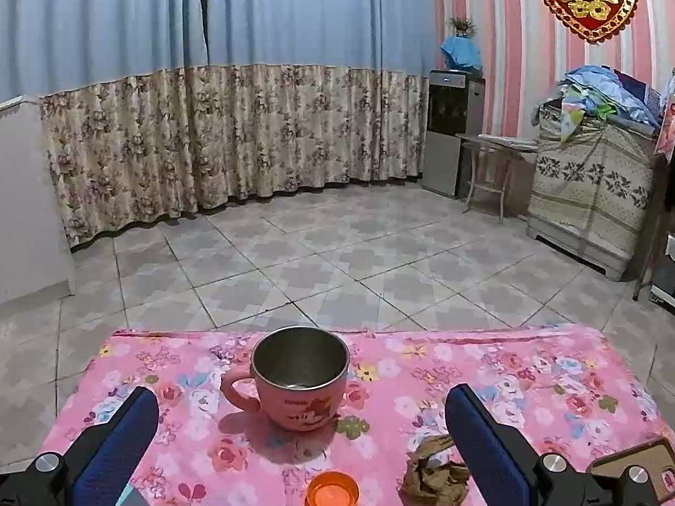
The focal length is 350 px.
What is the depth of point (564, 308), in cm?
123.5
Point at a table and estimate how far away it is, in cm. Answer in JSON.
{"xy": [584, 362], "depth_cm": 33.1}
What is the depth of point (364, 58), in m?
2.155
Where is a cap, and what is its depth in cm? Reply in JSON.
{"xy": [332, 505], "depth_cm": 22.9}
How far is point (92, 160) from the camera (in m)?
1.669
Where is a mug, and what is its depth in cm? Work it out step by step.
Position in the image: (300, 379)
Opposite edges: (250, 358), (343, 394)
Apparent span = sqrt((343 - 250)**2 + (394 - 358)**2) = 100 px
Actual span ~ 8.1 cm
Depth = focal length * actual span / apparent span = 350 * 8.1 / 100 = 28.4 cm
